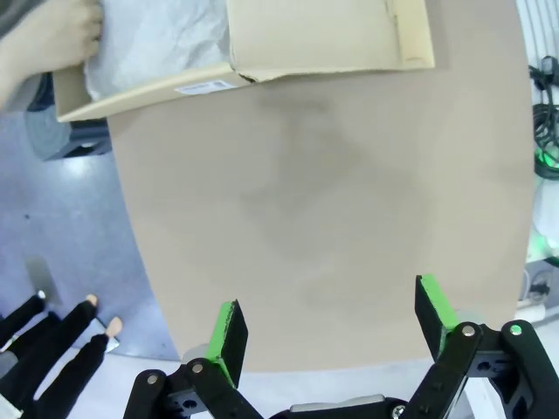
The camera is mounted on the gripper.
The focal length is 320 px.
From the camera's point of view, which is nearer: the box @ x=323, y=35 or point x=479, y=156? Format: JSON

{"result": "box @ x=323, y=35"}

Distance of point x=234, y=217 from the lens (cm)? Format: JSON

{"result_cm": 42.0}

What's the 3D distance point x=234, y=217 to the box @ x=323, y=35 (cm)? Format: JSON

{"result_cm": 25.3}

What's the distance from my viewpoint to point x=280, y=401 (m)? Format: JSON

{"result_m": 1.785}

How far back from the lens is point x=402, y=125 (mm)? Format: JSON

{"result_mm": 361}

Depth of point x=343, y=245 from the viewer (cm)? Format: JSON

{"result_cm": 41.7}

